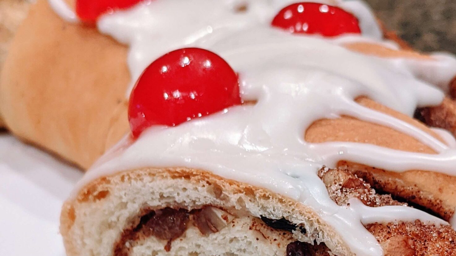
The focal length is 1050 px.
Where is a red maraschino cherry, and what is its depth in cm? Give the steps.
Position in the image: (182, 90)
Endpoints: (127, 110), (233, 70)
Size in pixels = sqrt((233 - 127)**2 + (110 - 70)**2) = 113 px
True size ~ 2.1 cm
Distance from the camera = focal length * true size / size in pixels = 1050 * 2.1 / 113 = 19.5 cm
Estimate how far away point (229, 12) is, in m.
0.238
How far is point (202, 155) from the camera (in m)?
0.189
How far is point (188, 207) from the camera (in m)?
0.197
